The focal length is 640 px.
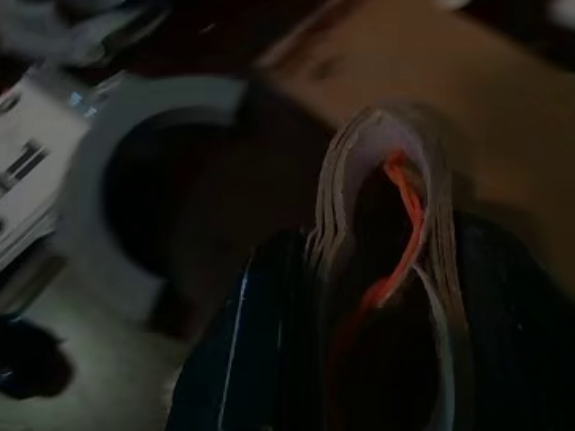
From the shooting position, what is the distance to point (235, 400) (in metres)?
0.070

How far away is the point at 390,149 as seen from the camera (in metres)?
0.114

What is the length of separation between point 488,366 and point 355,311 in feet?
0.098

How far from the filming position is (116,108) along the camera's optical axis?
0.572 feet

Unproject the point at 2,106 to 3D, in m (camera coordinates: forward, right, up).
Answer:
(0.202, -0.088, 0.034)

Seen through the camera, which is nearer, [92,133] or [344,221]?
[344,221]

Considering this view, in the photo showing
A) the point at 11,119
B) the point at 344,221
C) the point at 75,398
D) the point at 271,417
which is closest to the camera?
the point at 271,417

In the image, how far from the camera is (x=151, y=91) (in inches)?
6.90

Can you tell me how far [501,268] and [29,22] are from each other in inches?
7.59

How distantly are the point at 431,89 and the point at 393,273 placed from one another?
0.199 feet

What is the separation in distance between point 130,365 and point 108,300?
16mm

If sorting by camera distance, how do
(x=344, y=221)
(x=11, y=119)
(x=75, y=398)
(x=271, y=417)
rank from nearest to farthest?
(x=271, y=417) < (x=344, y=221) < (x=75, y=398) < (x=11, y=119)

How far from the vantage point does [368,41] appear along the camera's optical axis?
0.533 ft

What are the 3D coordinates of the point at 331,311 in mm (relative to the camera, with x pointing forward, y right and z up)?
(98, 7, -14)

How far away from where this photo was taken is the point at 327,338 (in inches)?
3.76

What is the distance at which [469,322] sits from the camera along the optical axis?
0.084 m

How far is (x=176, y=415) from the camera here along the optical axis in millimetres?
71

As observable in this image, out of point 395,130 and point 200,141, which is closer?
point 395,130

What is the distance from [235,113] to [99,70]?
2.46 inches

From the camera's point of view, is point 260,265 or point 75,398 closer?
point 260,265

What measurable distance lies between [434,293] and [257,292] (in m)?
0.027

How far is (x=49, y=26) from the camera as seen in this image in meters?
0.215

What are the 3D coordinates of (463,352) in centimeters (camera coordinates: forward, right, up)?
(8.6, 2.4, -1.8)
